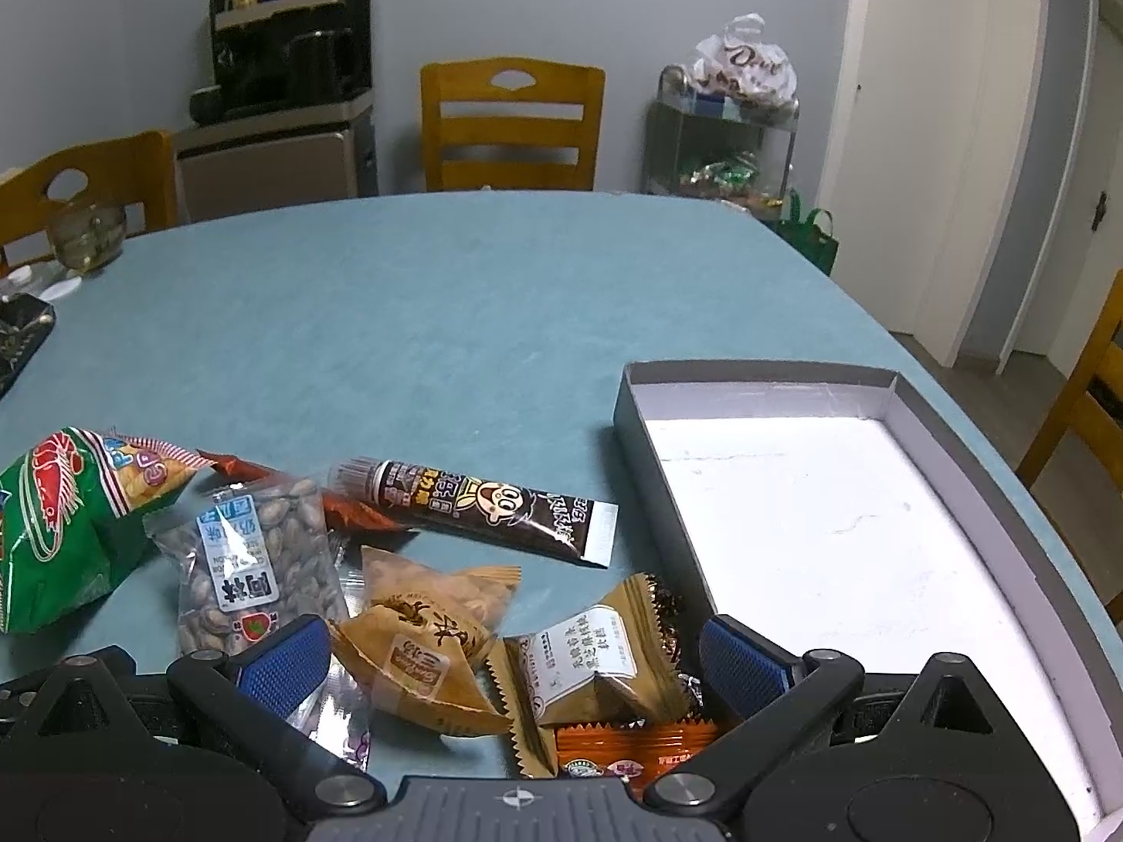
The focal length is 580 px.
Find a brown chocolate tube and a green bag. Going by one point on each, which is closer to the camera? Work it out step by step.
Brown chocolate tube: pixel (575, 529), depth ~ 24.6 cm
Green bag: pixel (815, 242), depth ~ 139.8 cm
Comparison: 24.6 < 139.8
Answer: brown chocolate tube
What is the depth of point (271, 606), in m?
0.18
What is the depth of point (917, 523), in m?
0.25
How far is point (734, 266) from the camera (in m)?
0.50
